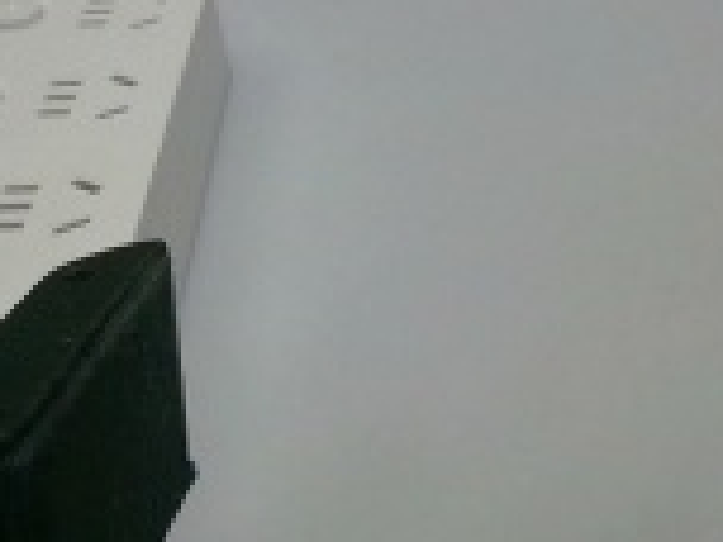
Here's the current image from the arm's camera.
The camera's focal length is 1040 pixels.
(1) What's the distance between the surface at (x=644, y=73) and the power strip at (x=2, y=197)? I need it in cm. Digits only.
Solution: 18.4
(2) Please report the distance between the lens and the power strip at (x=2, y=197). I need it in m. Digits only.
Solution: 0.233
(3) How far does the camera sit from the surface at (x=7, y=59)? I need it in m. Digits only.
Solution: 0.279
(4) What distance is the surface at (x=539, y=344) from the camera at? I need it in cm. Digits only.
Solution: 22.7
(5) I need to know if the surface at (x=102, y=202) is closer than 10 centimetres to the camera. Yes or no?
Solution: No
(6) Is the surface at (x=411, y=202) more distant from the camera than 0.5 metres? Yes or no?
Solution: No
